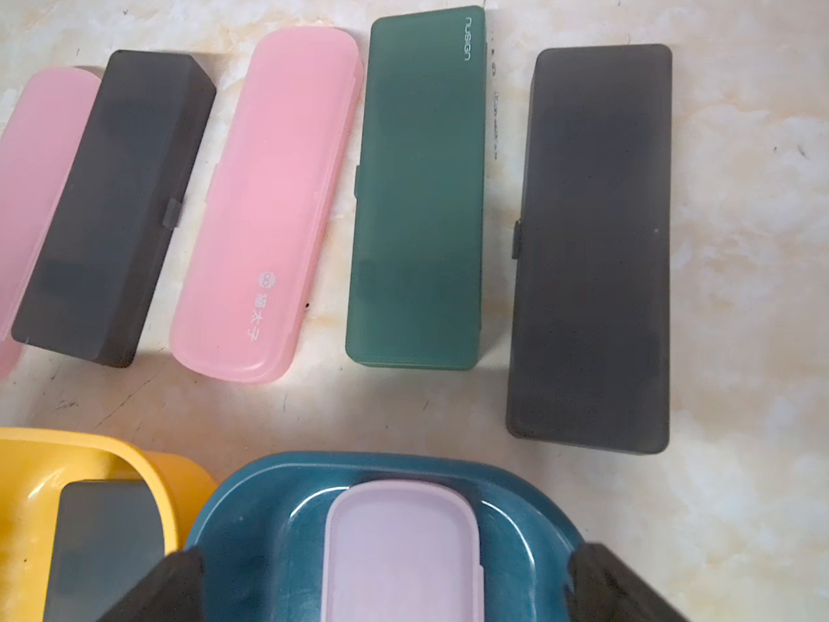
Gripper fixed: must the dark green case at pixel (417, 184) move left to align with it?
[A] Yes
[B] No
A

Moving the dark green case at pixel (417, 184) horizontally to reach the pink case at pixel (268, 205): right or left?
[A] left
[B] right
A

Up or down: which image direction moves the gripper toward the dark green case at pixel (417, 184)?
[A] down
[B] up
B

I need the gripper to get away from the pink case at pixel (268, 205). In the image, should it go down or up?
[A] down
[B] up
A

